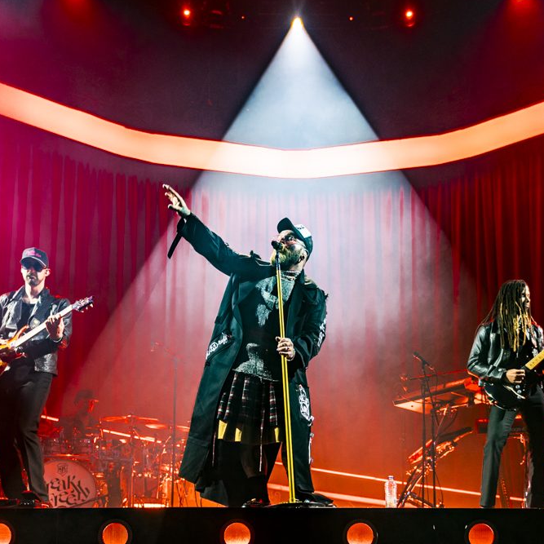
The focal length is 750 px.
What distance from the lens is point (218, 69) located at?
6.86m

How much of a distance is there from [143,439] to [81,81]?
10.2ft

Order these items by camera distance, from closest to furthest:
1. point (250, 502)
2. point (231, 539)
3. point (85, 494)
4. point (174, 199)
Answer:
1. point (231, 539)
2. point (250, 502)
3. point (174, 199)
4. point (85, 494)

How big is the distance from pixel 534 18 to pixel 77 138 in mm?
3987

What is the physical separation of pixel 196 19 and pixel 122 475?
12.8 feet

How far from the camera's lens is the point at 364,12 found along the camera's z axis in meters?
6.59

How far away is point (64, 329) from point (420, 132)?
3905 mm

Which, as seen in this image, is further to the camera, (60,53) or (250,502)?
(60,53)

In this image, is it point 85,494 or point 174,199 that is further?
point 85,494

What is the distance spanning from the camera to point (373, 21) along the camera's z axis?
6640 millimetres

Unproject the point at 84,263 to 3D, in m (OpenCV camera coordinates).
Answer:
(-1.63, -0.08, 6.50)

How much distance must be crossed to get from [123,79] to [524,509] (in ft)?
17.7

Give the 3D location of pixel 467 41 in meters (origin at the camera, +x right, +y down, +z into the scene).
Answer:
(1.68, -1.98, 6.42)

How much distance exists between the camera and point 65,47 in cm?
634

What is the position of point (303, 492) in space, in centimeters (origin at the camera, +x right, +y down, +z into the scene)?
(15, 100, 338)

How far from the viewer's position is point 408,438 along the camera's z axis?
6.52 m

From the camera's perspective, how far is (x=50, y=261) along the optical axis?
6.31 metres

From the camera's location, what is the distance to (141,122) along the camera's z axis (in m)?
6.85

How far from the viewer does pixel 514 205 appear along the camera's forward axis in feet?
20.6

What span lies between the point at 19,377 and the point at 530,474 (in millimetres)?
2942

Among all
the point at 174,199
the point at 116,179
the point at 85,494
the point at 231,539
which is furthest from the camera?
the point at 116,179

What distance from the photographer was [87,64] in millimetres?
6489

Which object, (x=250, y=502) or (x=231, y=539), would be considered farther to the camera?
(x=250, y=502)
